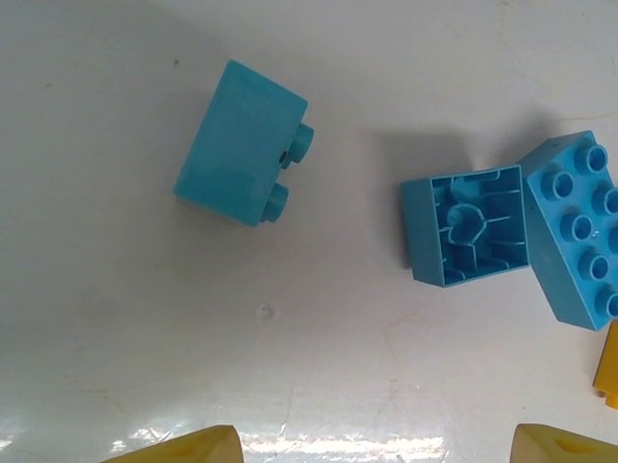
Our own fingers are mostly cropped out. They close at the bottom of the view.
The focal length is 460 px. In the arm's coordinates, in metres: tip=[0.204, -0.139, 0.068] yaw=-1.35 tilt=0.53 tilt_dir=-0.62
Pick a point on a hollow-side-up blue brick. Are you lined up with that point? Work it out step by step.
Hollow-side-up blue brick: at (467, 227)
Spot straight below the gripper: (305, 374)
Offset right in the picture ≈ 0.049 m
Offset up in the picture ≈ 0.045 m
Picture right, in the arm's axes = (cos(yaw), sin(yaw)) = (cos(-1.35), sin(-1.35)) = (0.219, -0.976)
Picture up, in the arm's axes = (-sin(yaw), cos(yaw)) = (0.976, 0.219)
Move = offset right * picture right + offset up * picture up = 0.049 * (0.219, -0.976) + 0.045 * (0.976, 0.219) = (0.055, -0.038) m
Goal = tip + move = (0.204, -0.139) + (0.055, -0.038) = (0.259, -0.177) m
Length of the move = sqrt(0.055^2 + (-0.038)^2) = 0.067 m
Lined up (within 0.02 m)? 0.067 >= 0.02, so no
